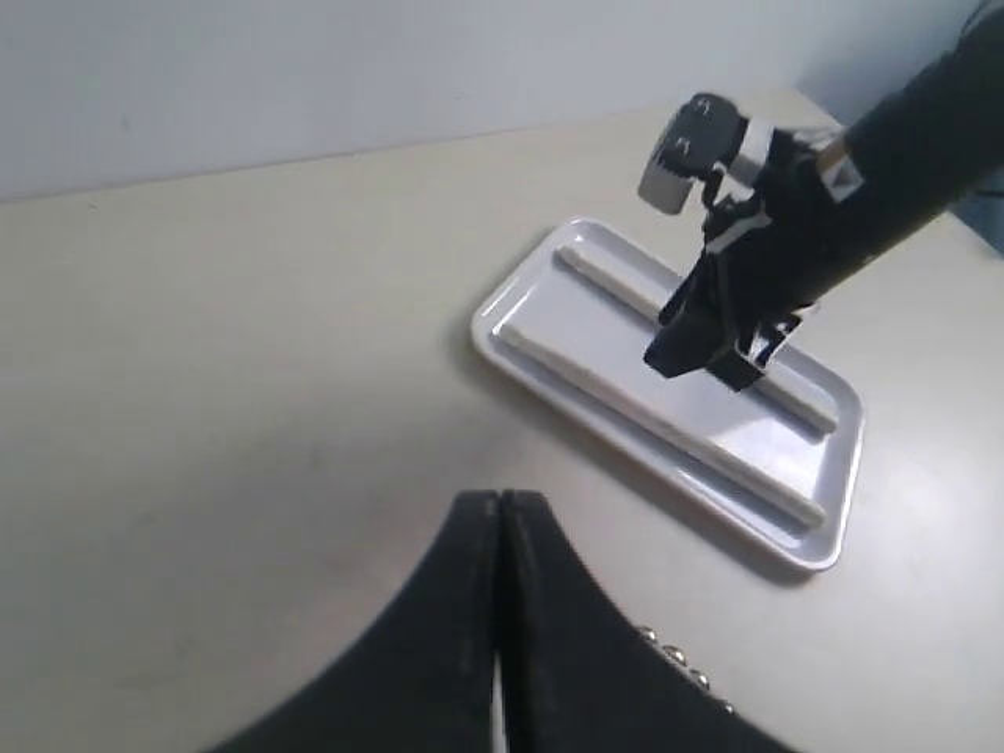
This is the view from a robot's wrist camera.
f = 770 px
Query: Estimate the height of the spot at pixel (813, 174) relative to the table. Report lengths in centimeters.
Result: 20.3 cm
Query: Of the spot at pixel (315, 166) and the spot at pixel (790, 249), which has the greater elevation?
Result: The spot at pixel (790, 249)
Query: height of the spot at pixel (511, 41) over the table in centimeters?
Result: 8.2 cm
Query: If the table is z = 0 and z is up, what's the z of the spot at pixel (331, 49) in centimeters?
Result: 8.3 cm
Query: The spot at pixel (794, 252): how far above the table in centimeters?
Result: 17.1 cm
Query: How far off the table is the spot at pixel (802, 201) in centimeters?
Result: 19.2 cm
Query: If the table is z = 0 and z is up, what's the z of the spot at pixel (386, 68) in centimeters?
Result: 6.5 cm
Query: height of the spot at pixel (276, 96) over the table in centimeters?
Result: 5.0 cm
